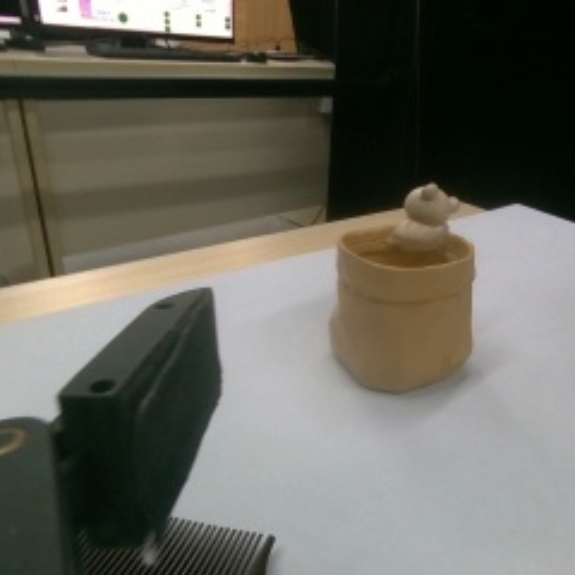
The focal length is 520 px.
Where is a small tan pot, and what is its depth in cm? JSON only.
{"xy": [401, 324], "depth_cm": 27.1}
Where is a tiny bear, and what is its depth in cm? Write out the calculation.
Location: (422, 233)
Endpoints: (415, 249), (437, 188)
Size in pixels = sqrt((437 - 415)^2 + (249 - 188)^2) = 65 px
Real size ≈ 3.7 cm
Distance from the camera = focal length * real size / size in pixels = 520 * 3.7 / 65 = 29.6 cm
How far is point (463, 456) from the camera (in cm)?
25.4
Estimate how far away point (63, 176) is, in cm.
129.7
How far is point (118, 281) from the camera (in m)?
0.424
